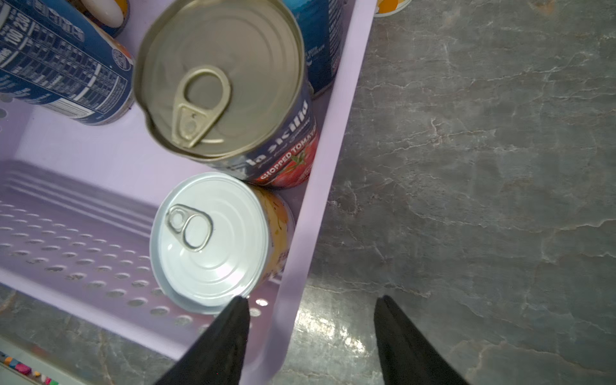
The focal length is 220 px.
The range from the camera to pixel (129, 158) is 8.2 inches.
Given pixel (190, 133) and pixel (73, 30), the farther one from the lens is pixel (73, 30).
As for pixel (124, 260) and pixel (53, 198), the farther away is pixel (53, 198).
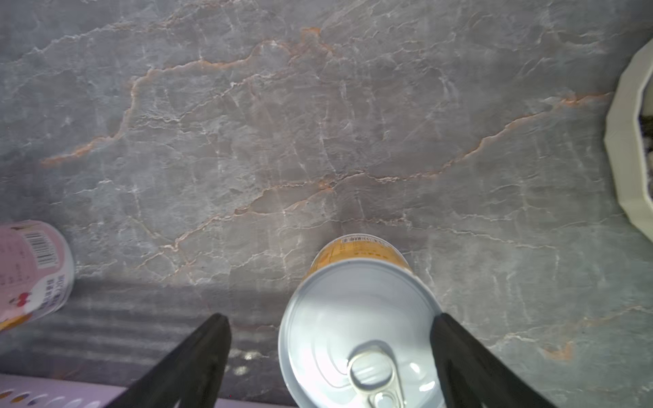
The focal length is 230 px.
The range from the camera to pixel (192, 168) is 6.6 inches.
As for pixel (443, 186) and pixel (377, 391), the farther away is pixel (443, 186).
